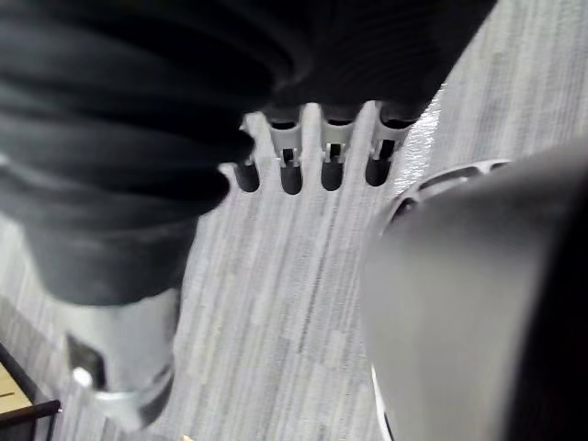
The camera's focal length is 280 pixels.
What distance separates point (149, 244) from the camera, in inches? 3.1 inches.
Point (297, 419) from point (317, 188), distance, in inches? 22.3 inches.
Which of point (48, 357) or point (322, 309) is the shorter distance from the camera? Point (322, 309).
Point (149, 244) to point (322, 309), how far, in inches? 25.0 inches.
